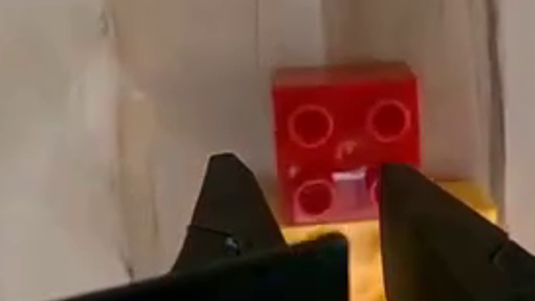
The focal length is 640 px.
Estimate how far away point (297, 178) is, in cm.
13.7
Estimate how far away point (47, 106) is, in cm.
15.2
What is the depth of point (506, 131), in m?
0.159
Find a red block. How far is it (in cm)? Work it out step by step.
Position in the image: (344, 106)
Edge pixels: (276, 147), (418, 140)
Size in the image = sqrt((418 - 276)**2 + (147 - 140)**2) = 142 px
True size ~ 3.1 cm
Depth = focal length * true size / size in the image = 640 * 3.1 / 142 = 14.0 cm
